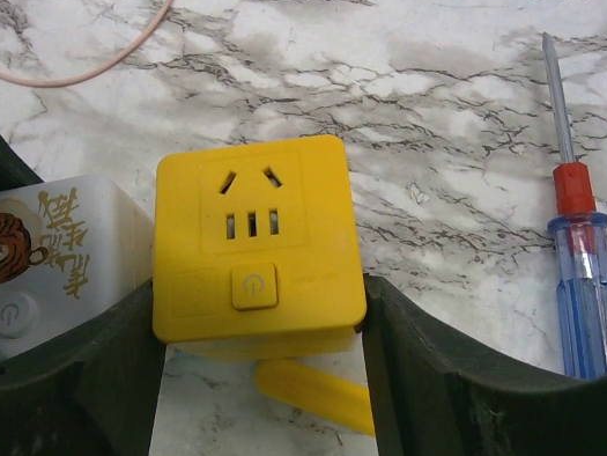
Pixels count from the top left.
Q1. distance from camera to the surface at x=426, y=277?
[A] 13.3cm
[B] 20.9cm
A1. B

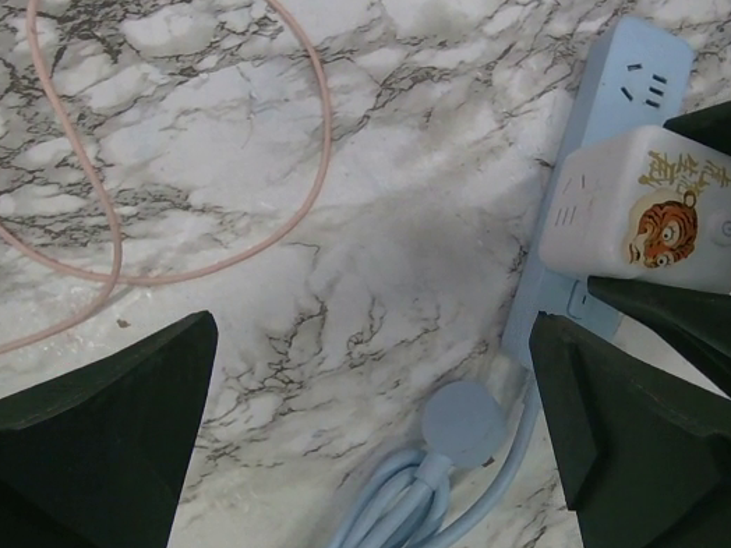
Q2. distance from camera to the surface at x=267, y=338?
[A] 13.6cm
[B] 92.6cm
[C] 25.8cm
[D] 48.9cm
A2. C

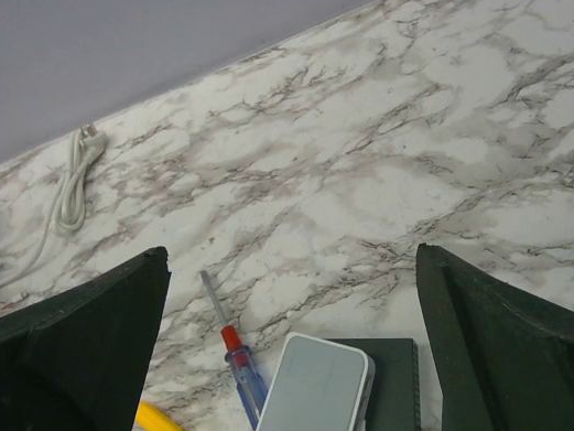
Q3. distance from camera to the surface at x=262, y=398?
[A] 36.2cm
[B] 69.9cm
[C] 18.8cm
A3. A

